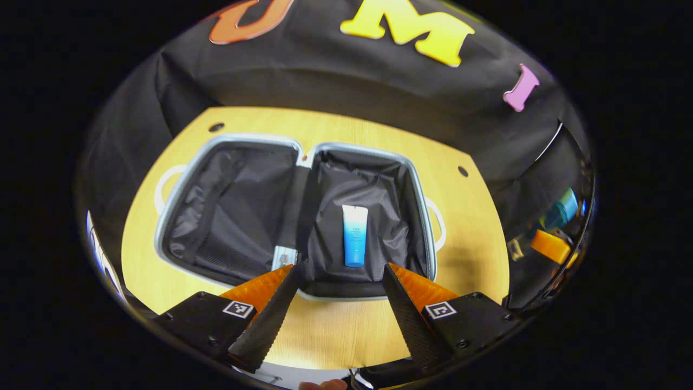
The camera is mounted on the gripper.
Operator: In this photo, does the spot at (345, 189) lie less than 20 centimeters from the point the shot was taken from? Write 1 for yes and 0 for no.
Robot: 0
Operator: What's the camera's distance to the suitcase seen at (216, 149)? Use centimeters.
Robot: It's roughly 27 centimeters from the lens.
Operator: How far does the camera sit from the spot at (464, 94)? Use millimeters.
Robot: Estimated at 352 millimeters.
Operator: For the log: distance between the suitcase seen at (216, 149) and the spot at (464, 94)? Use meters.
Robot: About 0.70 meters, straight-line.
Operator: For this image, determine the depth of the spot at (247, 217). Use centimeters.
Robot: Maybe 22 centimeters.
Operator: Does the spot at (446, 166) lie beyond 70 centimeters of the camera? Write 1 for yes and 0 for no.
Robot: 0
